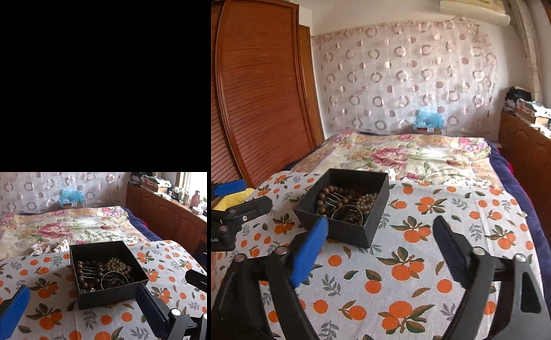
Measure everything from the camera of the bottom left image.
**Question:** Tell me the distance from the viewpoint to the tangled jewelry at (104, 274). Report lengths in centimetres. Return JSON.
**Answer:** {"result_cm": 28}

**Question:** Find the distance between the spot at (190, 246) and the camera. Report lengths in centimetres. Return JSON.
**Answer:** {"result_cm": 119}

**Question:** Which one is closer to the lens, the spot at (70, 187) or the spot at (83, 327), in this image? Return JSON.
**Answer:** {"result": "spot at (83, 327)"}

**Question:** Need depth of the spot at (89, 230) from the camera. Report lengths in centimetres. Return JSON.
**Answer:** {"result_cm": 103}

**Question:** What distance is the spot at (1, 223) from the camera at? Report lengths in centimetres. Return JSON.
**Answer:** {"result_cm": 91}

